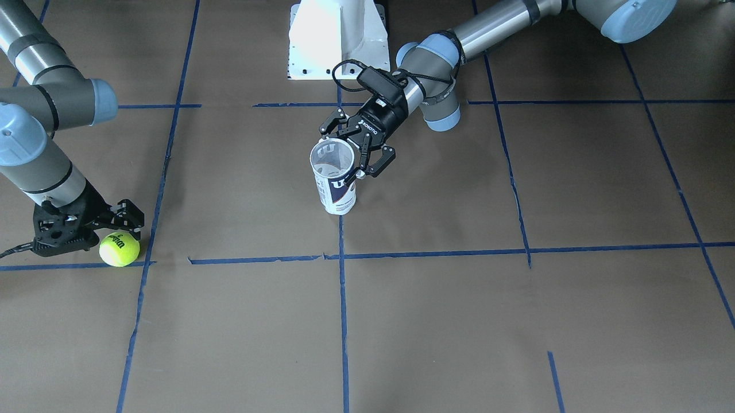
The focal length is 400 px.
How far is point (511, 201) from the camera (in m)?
0.906
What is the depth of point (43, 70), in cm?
63.9
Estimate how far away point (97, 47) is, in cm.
103.0
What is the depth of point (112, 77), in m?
0.996
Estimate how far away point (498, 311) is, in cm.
80.6
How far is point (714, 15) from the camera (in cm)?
119.4
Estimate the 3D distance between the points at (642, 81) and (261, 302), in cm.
112.9
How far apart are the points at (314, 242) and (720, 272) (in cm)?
87.6
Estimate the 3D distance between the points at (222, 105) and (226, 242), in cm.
36.0
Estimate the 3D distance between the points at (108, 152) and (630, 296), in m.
1.188
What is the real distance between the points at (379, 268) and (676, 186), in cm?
74.1
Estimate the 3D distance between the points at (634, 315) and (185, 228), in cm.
95.2
